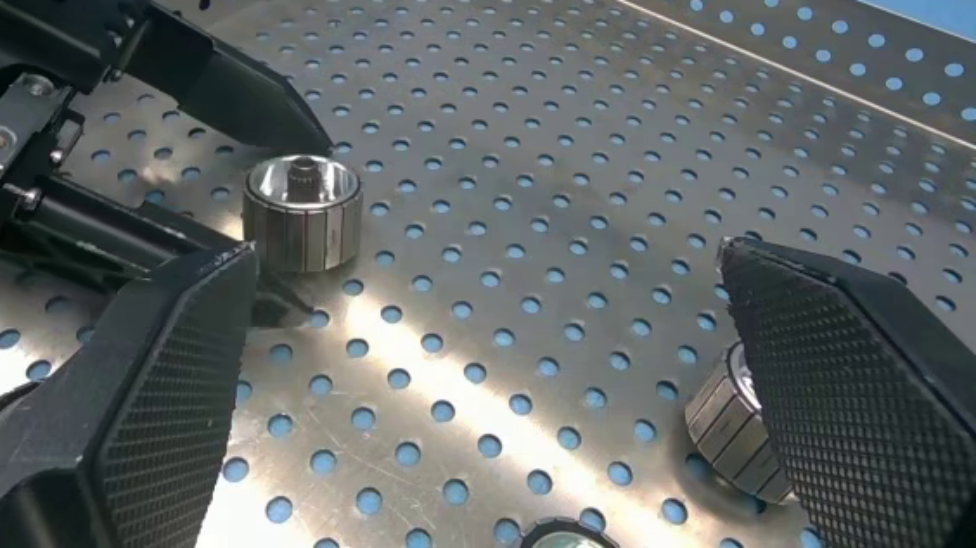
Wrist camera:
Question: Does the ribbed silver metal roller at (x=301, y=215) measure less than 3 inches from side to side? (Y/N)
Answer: Y

